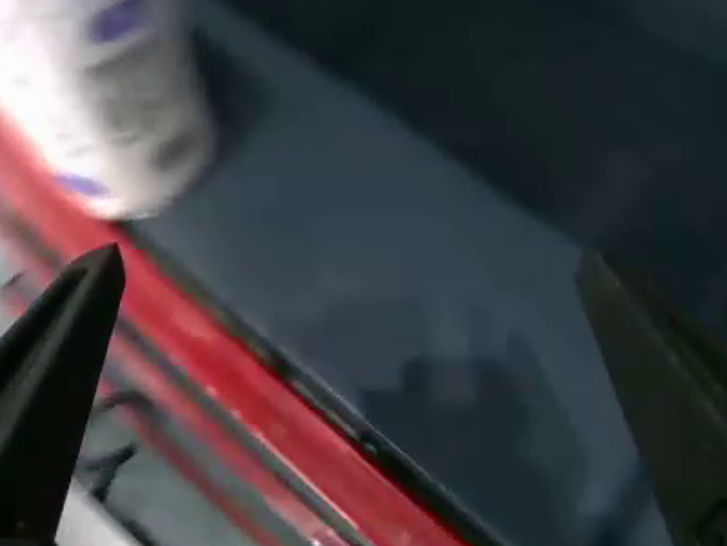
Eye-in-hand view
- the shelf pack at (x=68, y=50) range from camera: 18 centimetres
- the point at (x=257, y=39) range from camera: 32 centimetres
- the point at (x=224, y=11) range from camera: 33 centimetres
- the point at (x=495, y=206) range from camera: 29 centimetres
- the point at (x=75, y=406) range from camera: 10 centimetres
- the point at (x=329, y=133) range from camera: 30 centimetres
